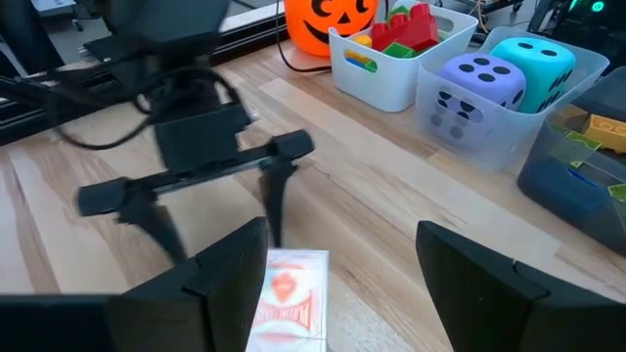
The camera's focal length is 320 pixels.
**Question:** Estimate the distance from the camera to the spot at 388,44.
**Answer:** 0.467 metres

**Question:** Work out how far the spot at 132,279 is from the camera's viewpoint.
**Answer:** 0.268 metres

**Question:** Range to the spot at 542,58?
**Answer:** 0.359 metres

**Question:** If I'm looking through this camera, how far away is the spot at 581,209?
**Answer:** 0.287 metres

**Question:** Distance of the spot at 133,245 from the lens?
**Answer:** 0.291 metres

**Question:** Depth to the spot at 79,262, please.
**Answer:** 0.279 metres

